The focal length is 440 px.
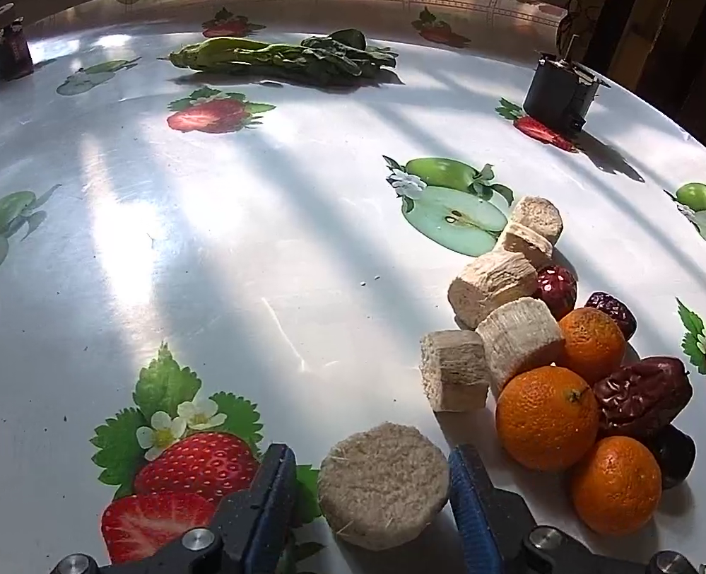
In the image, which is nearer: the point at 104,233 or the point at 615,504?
the point at 615,504

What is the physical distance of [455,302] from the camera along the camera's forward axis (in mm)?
165

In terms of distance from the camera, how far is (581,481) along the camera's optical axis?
0.113 m

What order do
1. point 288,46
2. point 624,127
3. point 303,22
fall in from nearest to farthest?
point 288,46
point 624,127
point 303,22

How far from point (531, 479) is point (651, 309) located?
0.432ft

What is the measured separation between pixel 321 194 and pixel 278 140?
0.204ft

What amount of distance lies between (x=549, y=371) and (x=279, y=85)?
11.53 inches

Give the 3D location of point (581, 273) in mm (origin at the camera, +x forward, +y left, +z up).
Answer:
(203, -118, 10)

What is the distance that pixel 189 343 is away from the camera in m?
0.147

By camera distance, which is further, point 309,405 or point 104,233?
point 104,233

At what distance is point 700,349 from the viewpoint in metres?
0.179

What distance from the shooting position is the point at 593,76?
32.2 cm

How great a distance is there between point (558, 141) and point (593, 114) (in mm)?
134

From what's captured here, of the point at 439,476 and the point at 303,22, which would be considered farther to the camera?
the point at 303,22

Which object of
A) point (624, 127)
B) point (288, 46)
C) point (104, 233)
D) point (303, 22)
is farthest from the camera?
point (303, 22)

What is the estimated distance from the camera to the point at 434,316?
0.169 metres

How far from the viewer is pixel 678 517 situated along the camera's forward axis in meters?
0.116

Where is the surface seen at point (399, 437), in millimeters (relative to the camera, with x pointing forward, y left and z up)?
(103, -11, -37)

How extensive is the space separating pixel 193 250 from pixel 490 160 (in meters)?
0.195

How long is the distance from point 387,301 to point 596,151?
0.928 ft

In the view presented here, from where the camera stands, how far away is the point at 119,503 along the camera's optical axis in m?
0.105

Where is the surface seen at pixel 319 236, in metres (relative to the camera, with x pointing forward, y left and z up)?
(0.192, 0.015, 0.023)

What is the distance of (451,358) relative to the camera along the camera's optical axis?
12.5 centimetres
